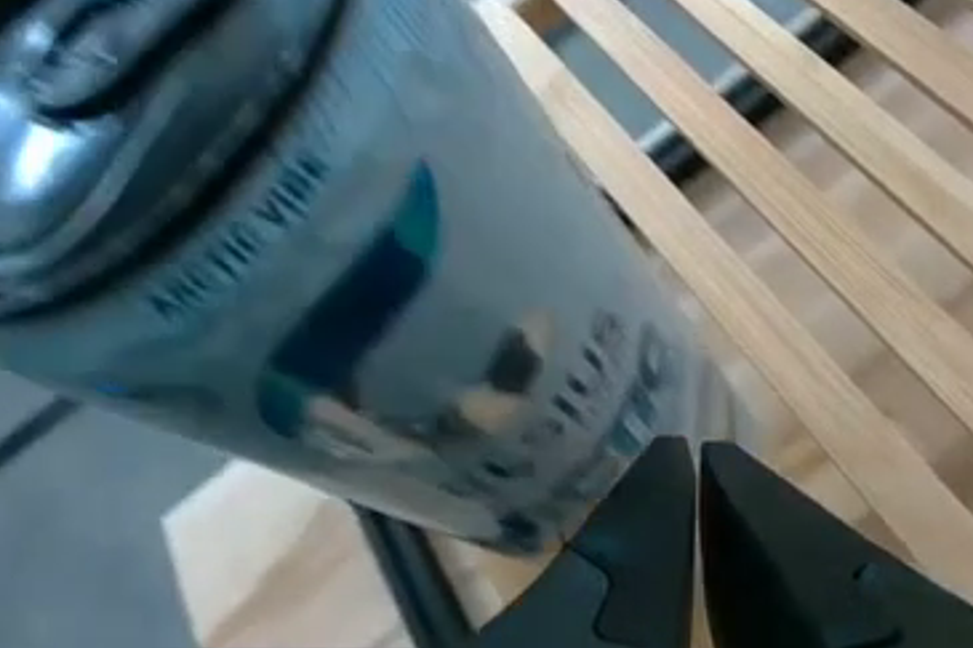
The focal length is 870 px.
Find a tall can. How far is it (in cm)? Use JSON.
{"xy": [219, 188], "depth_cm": 6.5}
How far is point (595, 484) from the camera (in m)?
0.123
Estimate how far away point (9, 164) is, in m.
0.077
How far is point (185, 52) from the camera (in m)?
0.073
